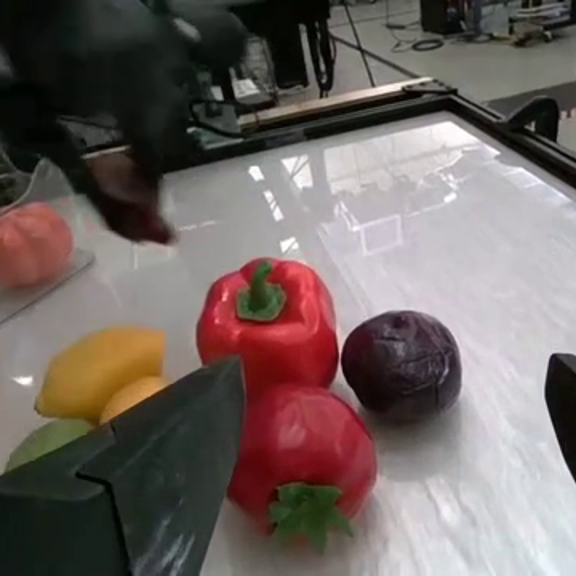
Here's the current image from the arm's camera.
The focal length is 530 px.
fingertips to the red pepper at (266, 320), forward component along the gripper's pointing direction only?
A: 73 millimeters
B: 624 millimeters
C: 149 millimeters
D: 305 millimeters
C
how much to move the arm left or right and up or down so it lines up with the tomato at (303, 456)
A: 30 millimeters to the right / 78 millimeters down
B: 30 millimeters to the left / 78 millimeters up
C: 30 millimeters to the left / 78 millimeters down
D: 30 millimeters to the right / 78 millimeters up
C
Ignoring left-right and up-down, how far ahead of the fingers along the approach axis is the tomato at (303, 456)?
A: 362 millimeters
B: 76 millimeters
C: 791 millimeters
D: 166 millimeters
B
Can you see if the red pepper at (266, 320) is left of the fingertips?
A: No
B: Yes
B
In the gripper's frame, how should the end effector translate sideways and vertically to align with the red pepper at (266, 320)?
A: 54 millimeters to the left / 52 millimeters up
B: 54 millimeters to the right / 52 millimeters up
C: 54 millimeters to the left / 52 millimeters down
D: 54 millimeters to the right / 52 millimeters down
C
